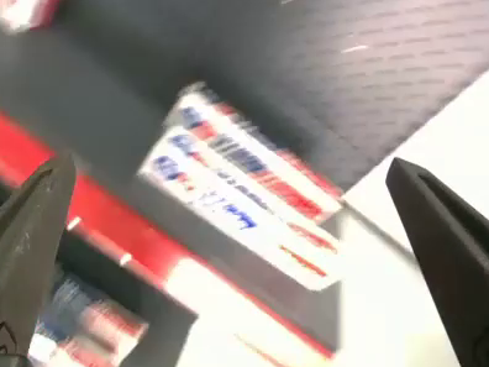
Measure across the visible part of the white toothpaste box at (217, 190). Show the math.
True size ≈ 17.1 cm
Opposite edges: (154, 146), (306, 253)
Size in pixels = √((306 − 154)² + (253 − 146)²) = 186 px
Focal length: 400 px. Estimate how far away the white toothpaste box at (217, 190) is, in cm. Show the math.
Depth = focal length × true size ÷ size in pixels = 400 × 17.1 ÷ 186 = 36.8 cm
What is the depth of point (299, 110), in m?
0.556
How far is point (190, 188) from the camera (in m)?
0.373
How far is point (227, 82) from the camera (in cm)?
56.0
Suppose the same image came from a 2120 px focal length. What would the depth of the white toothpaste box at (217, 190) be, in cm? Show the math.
Depth = focal length × true size ÷ size in pixels = 2120 × 17.1 ÷ 186 = 194.9 cm
